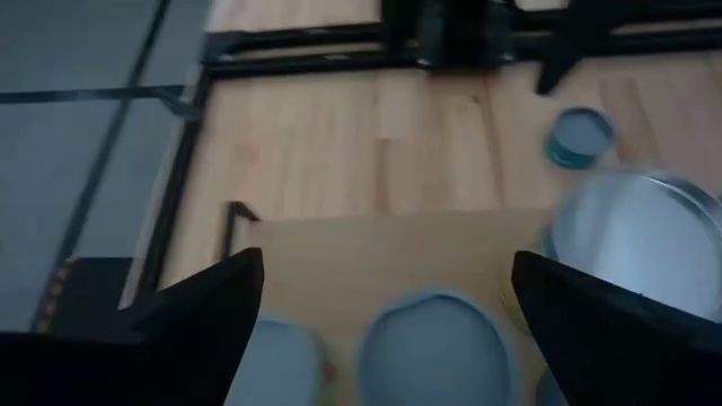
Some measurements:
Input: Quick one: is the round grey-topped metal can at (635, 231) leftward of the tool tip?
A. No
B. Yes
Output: A
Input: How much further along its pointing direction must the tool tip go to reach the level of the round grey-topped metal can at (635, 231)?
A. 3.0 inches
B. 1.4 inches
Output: B
